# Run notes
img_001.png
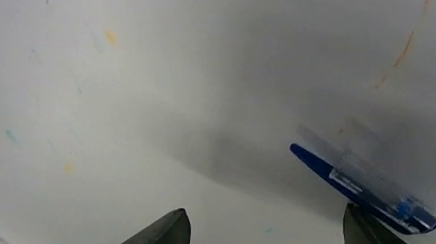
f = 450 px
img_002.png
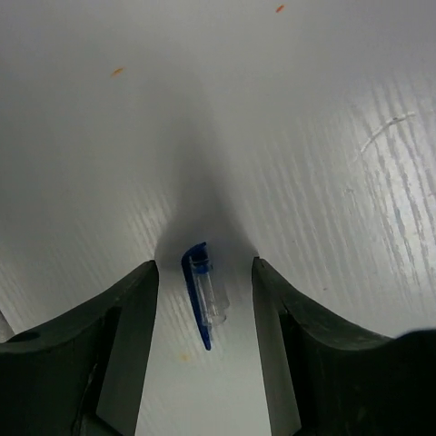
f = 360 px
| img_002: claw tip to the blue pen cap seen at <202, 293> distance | 13 millimetres |
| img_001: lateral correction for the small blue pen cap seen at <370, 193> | Right |
